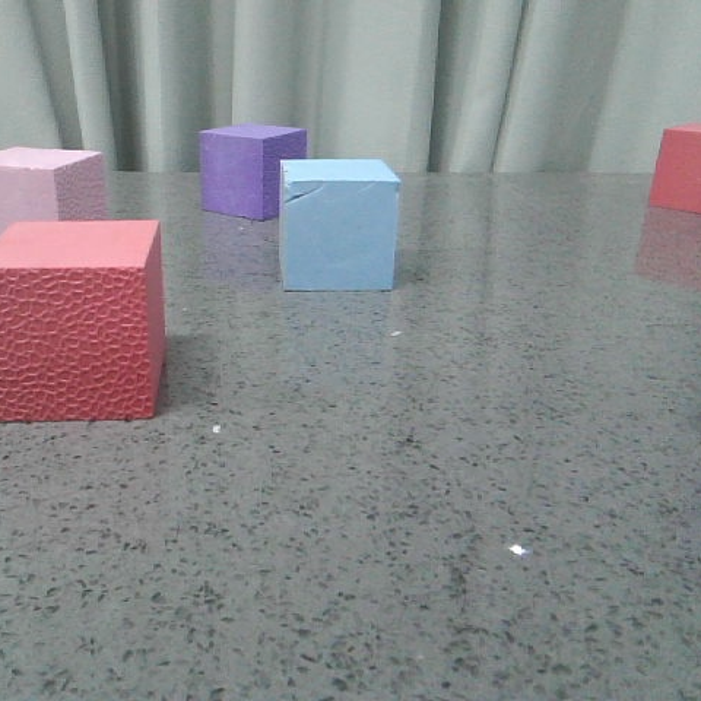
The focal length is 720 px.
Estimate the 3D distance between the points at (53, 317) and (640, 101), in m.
0.696
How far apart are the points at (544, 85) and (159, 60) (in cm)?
36.0
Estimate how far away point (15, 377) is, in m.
0.257
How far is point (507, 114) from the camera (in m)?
0.683
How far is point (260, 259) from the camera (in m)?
0.543
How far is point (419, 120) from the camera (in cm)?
67.8
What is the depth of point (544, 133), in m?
0.693
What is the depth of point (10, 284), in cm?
24.4
